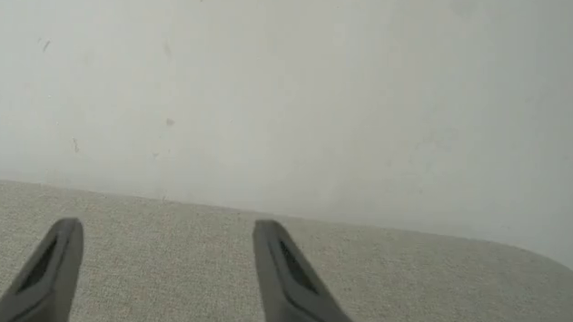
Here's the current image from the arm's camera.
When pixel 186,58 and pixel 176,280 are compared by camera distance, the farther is pixel 186,58.
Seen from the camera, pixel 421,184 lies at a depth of 58 centimetres.
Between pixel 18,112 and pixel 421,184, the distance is 50 centimetres.
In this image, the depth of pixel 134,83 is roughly 51 centimetres.
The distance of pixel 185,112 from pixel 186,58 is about 6 centimetres.
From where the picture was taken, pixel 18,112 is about 51 centimetres away.
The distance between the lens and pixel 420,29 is 50 centimetres.
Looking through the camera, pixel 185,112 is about 53 centimetres away.
